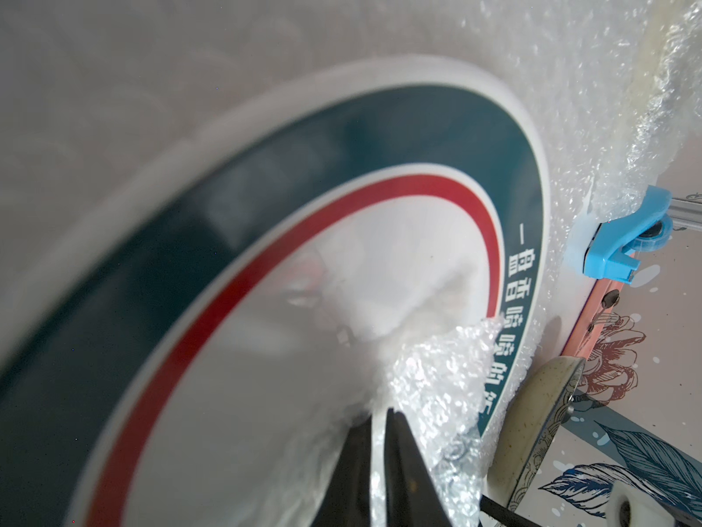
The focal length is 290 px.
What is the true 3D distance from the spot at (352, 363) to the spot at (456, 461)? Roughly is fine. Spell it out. ninety millimetres
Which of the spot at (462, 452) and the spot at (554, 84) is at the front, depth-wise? the spot at (554, 84)
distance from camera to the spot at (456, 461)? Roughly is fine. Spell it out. one hundred thirty-four millimetres
